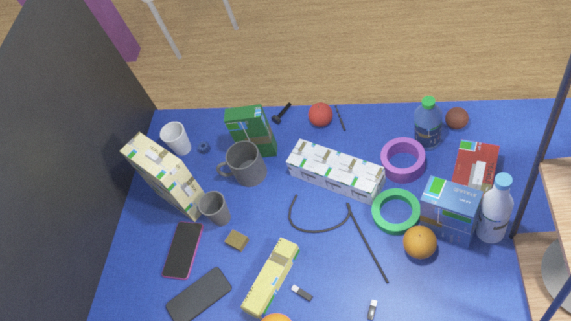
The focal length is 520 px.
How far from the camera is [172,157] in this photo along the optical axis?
1.195 metres

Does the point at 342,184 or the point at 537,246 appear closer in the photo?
the point at 537,246

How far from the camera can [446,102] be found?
137.1 cm

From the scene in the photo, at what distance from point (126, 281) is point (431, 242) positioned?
73.9cm

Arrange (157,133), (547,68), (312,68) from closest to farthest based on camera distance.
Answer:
(157,133), (547,68), (312,68)

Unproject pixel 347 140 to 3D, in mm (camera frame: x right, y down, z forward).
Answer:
(164, -52, 1373)

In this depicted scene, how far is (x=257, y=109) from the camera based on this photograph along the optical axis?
1263 millimetres

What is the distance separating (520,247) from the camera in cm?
111.5

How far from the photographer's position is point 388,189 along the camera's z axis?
124.4 centimetres

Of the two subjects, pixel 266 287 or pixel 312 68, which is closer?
pixel 266 287

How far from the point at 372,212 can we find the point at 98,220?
0.678 meters

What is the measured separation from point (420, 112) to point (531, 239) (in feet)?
1.195

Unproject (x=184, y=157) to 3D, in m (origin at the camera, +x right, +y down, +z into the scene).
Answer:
(-0.283, -0.008, 1.461)

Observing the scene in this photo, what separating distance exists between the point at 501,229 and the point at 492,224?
0.032m

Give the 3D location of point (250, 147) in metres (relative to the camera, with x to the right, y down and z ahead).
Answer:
(-0.090, -0.034, 1.347)

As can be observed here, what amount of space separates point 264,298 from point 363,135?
0.499 meters

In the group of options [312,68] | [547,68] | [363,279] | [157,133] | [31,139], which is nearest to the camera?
[31,139]

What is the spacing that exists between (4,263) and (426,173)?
0.941m

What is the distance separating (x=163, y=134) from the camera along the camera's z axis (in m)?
1.424

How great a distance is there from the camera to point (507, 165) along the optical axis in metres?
1.238

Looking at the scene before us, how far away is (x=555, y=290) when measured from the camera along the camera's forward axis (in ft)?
3.414

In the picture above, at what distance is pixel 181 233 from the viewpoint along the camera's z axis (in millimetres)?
1320
